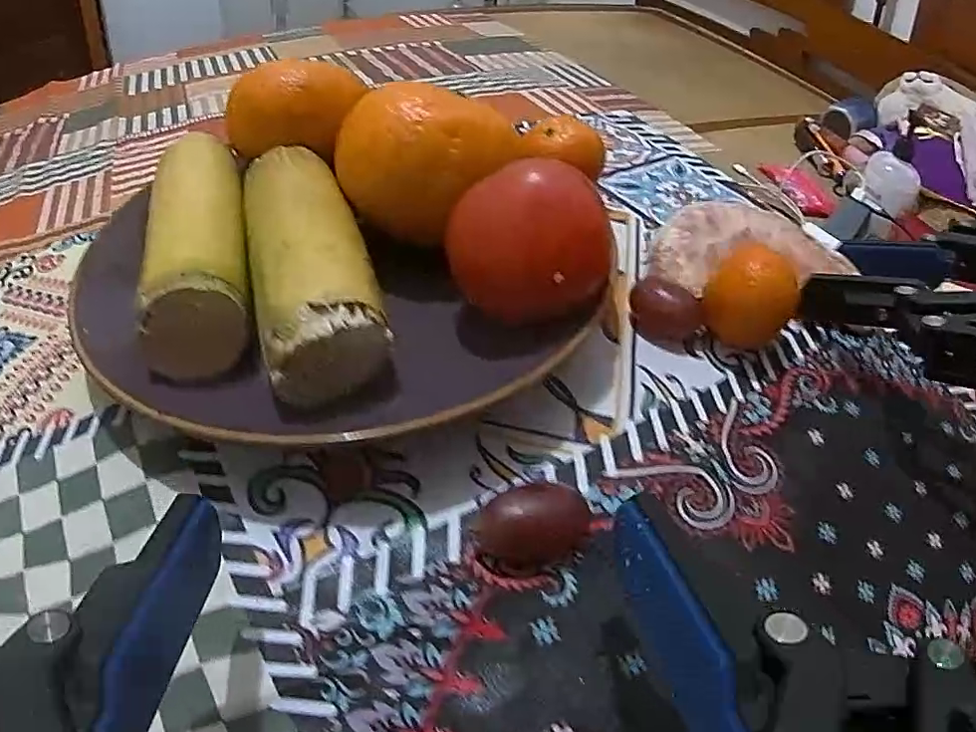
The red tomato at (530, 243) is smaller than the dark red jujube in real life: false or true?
False
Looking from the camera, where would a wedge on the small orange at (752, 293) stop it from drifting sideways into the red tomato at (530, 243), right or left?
Left
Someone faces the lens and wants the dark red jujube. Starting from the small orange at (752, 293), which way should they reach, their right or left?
Right
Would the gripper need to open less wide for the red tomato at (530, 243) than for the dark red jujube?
No
